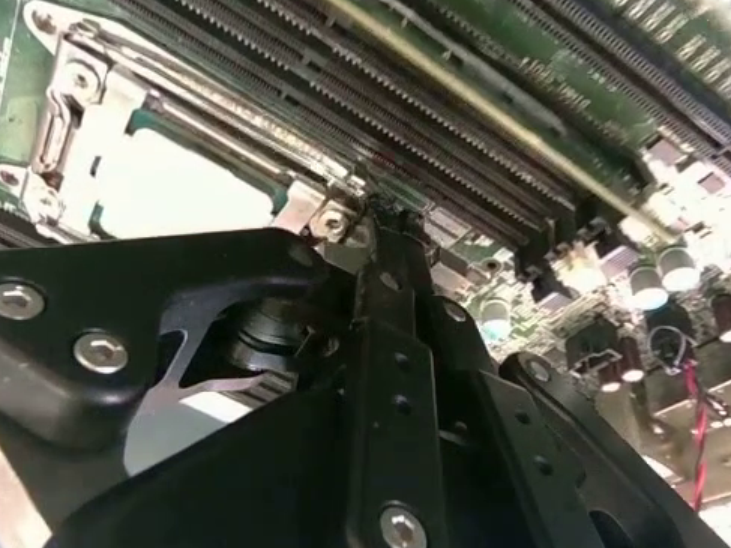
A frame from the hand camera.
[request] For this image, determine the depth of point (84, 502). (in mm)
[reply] 64 mm.
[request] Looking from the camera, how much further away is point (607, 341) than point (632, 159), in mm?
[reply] 41 mm.
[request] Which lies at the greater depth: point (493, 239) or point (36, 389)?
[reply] Point (493, 239).
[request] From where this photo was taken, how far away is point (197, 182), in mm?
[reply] 149 mm.
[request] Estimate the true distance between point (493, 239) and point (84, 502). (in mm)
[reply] 117 mm.
